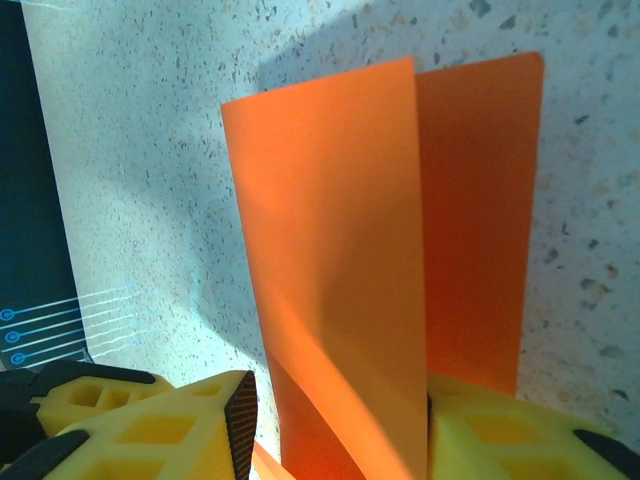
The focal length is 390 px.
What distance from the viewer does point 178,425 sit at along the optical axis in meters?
0.07

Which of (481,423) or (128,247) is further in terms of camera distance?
(128,247)

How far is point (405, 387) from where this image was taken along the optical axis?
0.08m

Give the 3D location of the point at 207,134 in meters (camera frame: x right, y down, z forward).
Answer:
(-0.052, -0.050, 0.179)

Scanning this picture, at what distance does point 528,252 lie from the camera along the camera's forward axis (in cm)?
8.1

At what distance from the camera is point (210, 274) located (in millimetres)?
205

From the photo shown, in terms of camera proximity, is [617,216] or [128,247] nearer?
[617,216]

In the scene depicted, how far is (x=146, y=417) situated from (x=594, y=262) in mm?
87

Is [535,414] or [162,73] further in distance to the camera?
[162,73]

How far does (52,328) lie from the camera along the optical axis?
61.6 centimetres

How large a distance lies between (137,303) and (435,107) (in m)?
0.31

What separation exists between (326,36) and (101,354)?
1.798ft

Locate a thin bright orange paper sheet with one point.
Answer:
(330, 200)

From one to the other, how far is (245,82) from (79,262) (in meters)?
0.48

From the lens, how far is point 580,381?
78mm

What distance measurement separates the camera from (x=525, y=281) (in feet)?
0.27

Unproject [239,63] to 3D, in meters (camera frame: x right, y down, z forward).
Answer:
(-0.031, -0.069, 0.149)

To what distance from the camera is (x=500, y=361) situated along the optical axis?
0.295 feet
